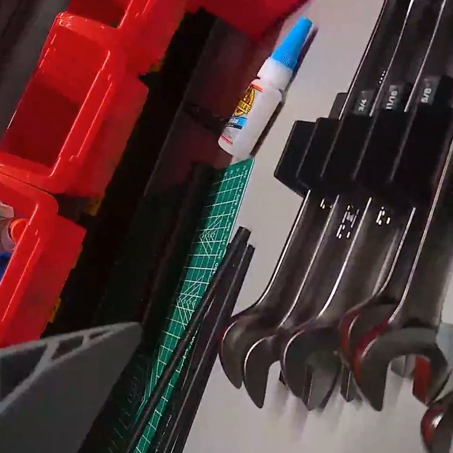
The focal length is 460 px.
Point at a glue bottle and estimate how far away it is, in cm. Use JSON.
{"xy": [264, 94], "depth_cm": 31.6}
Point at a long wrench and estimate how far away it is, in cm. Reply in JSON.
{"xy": [407, 333], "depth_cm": 12.8}
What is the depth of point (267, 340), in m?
0.173
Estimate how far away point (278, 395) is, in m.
0.206
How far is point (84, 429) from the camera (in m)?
0.087
